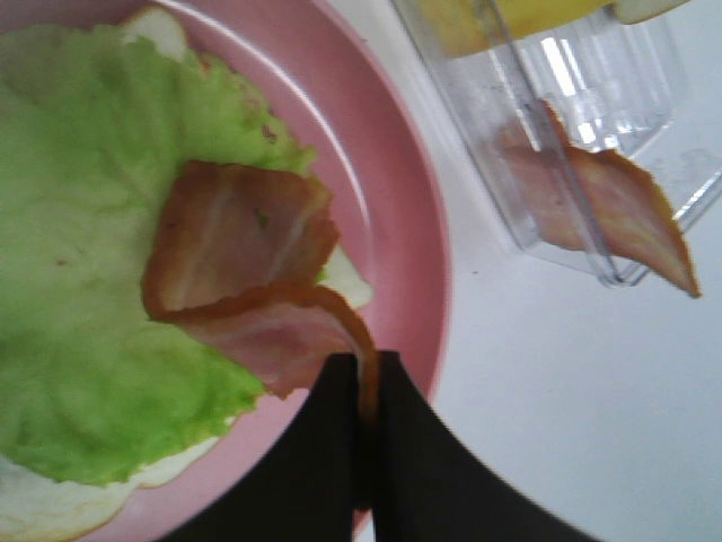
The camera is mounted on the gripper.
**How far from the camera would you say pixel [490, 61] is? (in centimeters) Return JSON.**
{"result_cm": 18.2}

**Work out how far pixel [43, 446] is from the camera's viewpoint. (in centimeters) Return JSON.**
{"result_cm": 14.0}

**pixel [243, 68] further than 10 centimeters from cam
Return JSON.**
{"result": true}

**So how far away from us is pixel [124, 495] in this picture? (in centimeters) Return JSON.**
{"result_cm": 15.6}

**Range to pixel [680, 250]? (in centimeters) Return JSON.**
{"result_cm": 15.0}

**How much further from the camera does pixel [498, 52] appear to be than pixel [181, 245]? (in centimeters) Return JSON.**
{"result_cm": 2.8}

